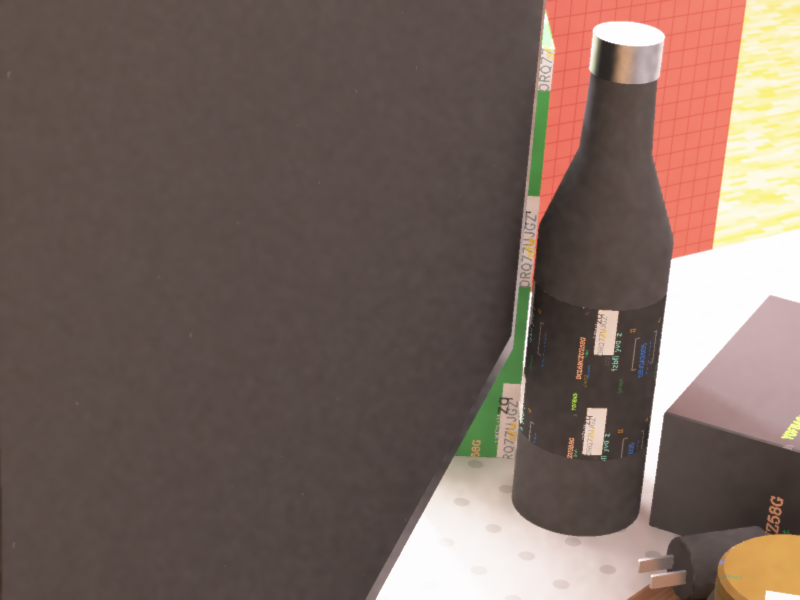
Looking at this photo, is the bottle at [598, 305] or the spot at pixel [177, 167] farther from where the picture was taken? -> The bottle at [598, 305] is deeper.
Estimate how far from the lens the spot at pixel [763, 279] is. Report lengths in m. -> 1.309 m.
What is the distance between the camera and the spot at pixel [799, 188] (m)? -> The spot at pixel [799, 188] sits about 3.156 m away.
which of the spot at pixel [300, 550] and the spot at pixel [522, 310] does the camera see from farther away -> I think the spot at pixel [522, 310].
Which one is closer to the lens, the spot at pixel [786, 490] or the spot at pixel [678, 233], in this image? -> The nearer one is the spot at pixel [786, 490].
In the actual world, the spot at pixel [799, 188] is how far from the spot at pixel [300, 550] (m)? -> The distance is about 2.504 m.
